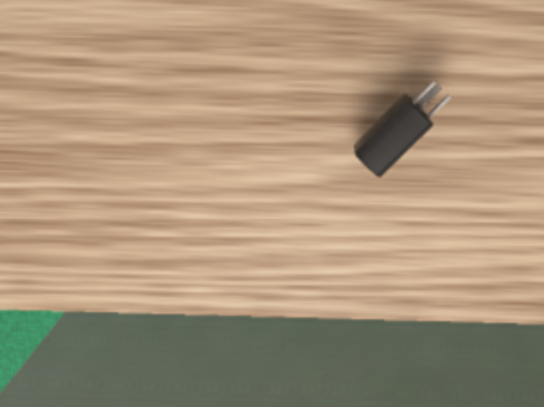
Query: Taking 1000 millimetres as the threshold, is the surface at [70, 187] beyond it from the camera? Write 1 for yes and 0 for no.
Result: 0
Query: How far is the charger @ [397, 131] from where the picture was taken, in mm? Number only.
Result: 424
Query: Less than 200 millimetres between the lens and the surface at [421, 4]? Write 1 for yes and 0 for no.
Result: 0
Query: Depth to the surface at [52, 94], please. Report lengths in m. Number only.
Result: 0.470
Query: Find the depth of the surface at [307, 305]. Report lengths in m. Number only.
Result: 0.501
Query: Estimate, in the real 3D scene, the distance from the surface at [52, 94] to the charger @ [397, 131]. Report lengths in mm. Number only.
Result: 221
